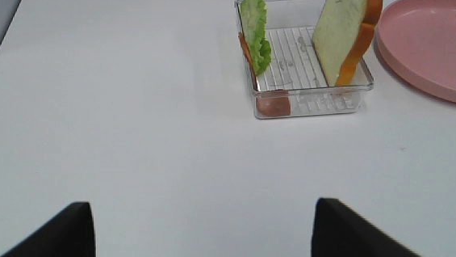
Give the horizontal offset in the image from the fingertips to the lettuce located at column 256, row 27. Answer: 2.8 in to the right
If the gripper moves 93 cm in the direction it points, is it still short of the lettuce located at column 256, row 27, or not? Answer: No
